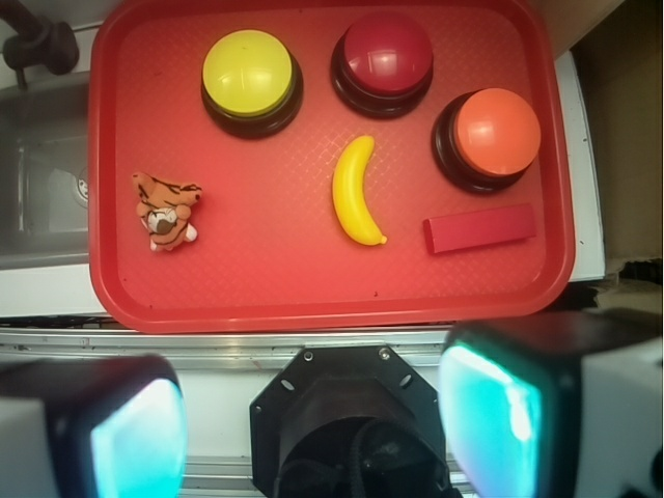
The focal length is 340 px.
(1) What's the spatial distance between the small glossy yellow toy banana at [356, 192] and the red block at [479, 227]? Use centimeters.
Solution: 11 cm
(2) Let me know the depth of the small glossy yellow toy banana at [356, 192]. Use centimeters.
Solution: 29 cm
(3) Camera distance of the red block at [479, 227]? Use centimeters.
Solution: 29 cm
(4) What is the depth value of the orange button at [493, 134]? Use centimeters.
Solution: 27 cm
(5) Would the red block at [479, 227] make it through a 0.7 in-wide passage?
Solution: no
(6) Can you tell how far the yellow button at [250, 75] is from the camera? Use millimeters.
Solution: 264 mm
